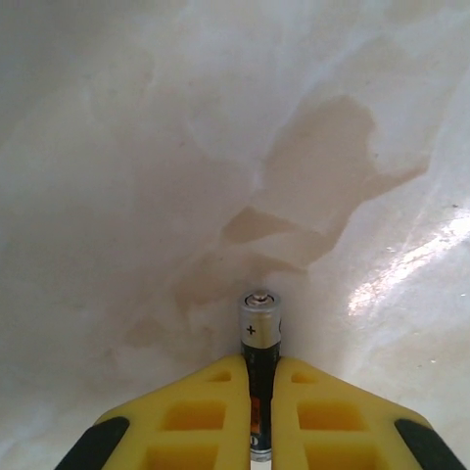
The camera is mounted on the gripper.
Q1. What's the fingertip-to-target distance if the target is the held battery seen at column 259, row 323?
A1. Around 18 millimeters

